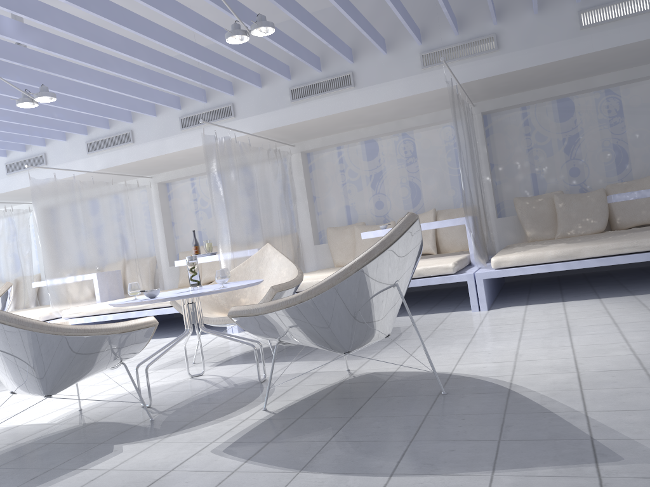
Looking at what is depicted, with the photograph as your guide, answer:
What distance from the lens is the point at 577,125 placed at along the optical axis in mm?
6036

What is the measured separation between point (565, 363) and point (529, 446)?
3.17 ft

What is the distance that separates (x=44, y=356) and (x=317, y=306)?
111 centimetres

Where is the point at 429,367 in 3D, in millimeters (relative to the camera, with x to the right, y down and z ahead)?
(516, 613, 2783)

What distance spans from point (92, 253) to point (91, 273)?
0.24 meters

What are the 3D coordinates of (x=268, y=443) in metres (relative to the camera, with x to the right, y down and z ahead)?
(-0.20, 0.71, 2.01)

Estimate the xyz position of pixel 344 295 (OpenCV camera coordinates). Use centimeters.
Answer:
(8, 20, 220)

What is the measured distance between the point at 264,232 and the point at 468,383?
3968 mm

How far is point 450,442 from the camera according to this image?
5.79 ft

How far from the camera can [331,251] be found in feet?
22.3

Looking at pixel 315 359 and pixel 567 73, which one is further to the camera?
pixel 567 73

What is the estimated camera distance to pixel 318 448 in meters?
1.89

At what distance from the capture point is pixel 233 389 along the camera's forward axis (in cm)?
294

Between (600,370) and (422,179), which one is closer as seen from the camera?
(600,370)

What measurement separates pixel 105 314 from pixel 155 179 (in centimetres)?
264

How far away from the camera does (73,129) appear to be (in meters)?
6.75

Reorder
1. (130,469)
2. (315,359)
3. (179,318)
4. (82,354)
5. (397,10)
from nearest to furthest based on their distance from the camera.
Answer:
(130,469), (82,354), (315,359), (397,10), (179,318)

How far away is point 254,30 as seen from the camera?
13.1 feet

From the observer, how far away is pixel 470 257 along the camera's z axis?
5.26m

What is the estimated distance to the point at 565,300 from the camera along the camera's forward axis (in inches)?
168

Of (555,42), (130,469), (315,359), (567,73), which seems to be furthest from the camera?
(567,73)

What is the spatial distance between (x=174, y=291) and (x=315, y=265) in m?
3.77

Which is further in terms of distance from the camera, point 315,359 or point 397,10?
point 397,10
